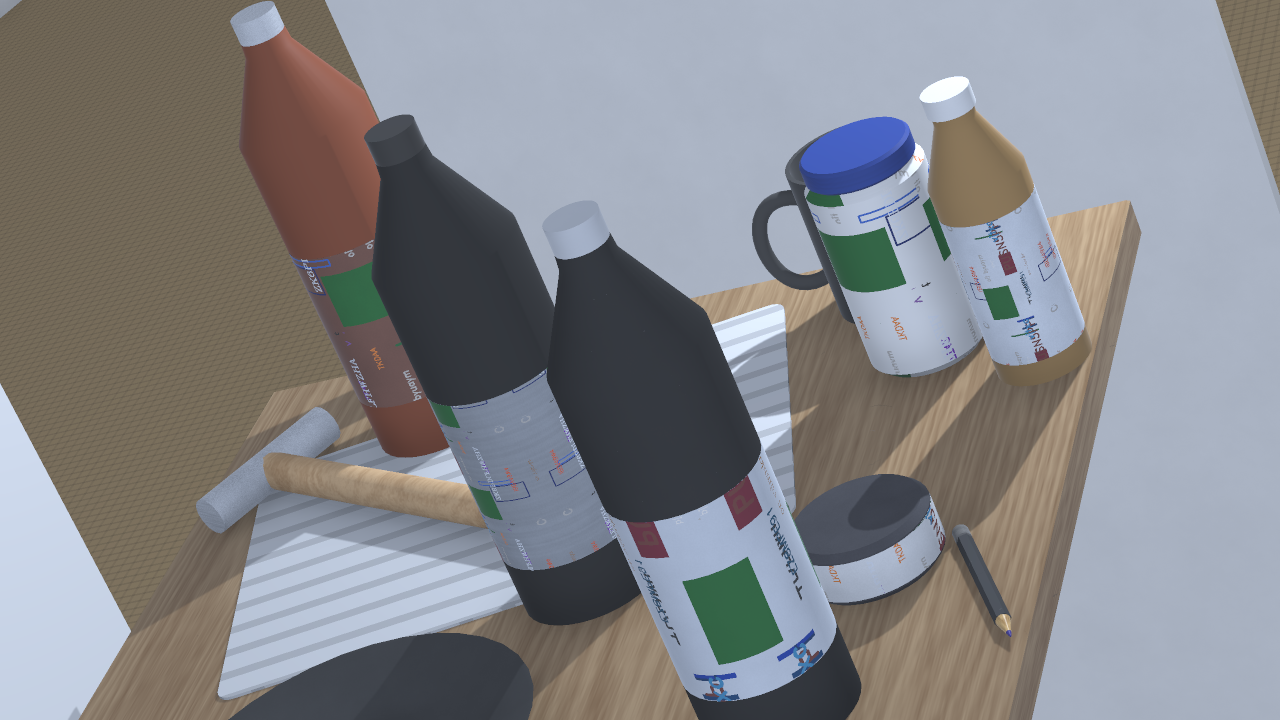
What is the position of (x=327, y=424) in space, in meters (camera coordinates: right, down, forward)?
(-0.210, 0.043, 2.342)

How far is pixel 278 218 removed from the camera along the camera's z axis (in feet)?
7.31

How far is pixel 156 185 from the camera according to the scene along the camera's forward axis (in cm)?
543.8

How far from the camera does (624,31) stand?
8.703 feet

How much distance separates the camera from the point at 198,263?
16.695 ft

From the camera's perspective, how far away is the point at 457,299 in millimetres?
1928

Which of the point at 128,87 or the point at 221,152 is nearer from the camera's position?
the point at 221,152

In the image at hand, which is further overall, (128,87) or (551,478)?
(128,87)

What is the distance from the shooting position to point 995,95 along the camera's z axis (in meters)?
2.61

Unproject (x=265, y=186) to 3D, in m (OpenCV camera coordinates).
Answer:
(-0.238, -0.110, 2.216)

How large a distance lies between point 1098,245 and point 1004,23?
42.1 centimetres

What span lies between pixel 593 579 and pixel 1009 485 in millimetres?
245

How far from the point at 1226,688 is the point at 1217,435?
245 mm

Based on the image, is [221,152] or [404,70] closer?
[404,70]

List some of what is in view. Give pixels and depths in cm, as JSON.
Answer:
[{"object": "bottle", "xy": [491, 376], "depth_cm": 195.0}, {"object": "jar", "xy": [889, 247], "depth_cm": 208.4}]

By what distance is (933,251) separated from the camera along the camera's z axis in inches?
82.50

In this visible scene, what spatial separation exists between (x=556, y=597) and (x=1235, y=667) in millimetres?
977

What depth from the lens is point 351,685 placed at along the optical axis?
2.04 metres
